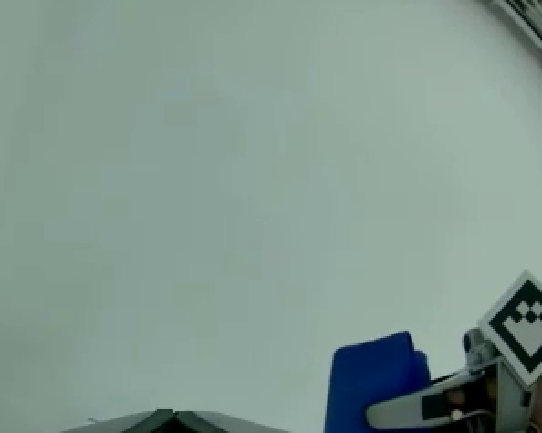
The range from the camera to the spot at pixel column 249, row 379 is 70.2 centimeters.
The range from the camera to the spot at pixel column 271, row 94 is 77.7 centimeters.
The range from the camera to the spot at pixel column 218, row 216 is 70.4 centimeters.
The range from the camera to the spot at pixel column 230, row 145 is 73.0 centimeters.
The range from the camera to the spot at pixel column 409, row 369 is 24.7 centimeters.
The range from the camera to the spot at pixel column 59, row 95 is 59.6 centimeters.
